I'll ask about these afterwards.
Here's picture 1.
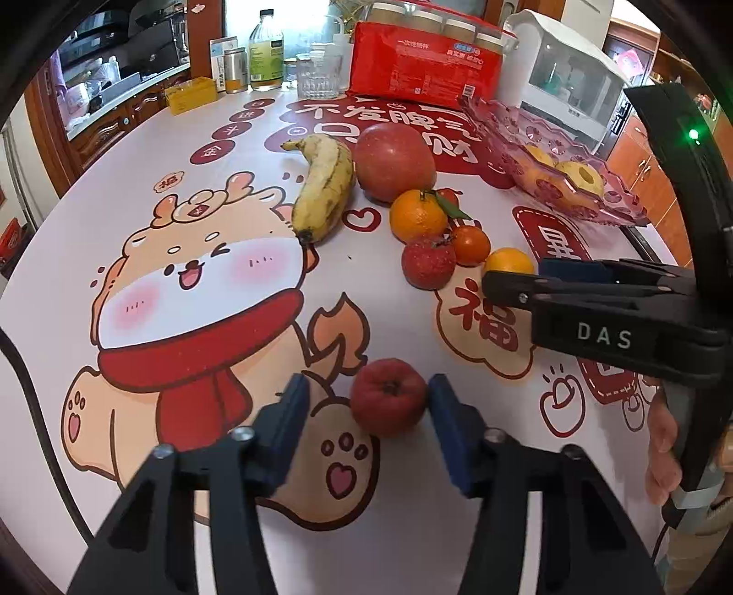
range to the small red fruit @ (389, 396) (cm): 11
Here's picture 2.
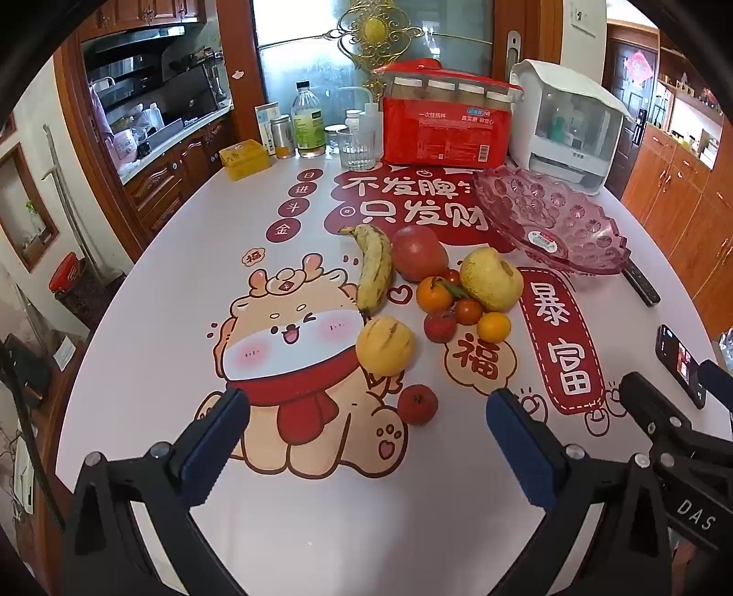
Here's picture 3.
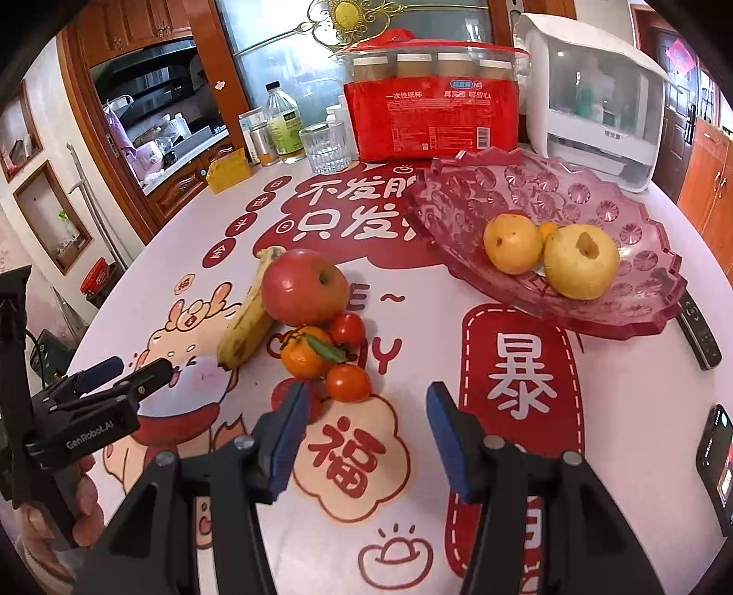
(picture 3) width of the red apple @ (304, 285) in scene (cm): 7
